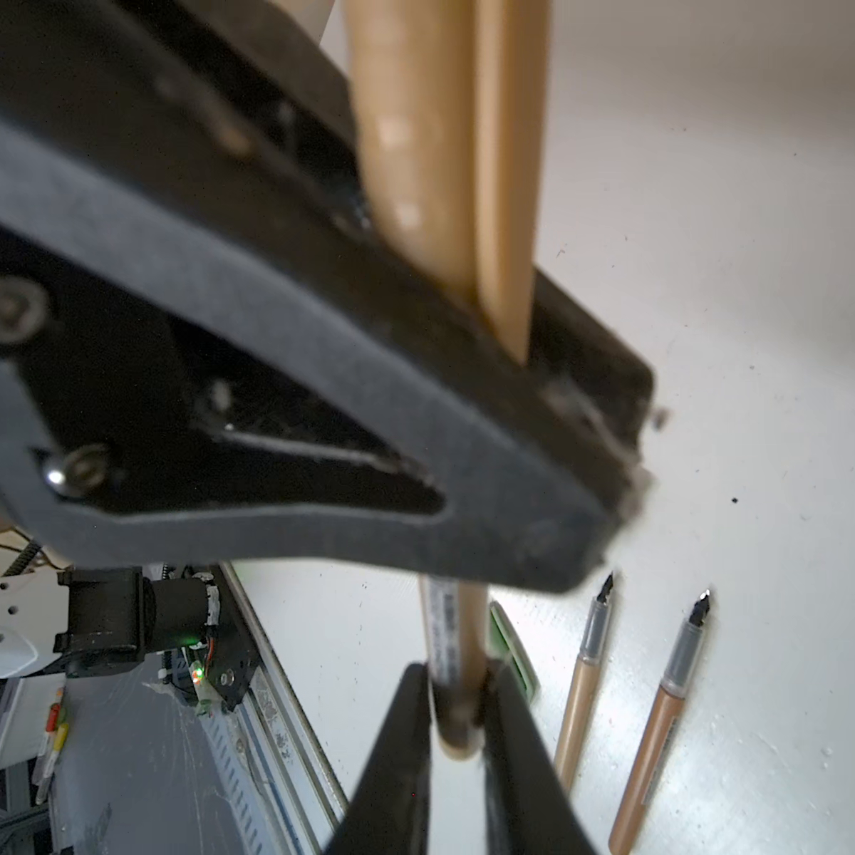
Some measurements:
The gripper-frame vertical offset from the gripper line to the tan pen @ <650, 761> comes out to 14.7 cm down.
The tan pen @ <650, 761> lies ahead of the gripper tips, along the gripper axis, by 6.8 cm.
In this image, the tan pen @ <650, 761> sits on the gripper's right.
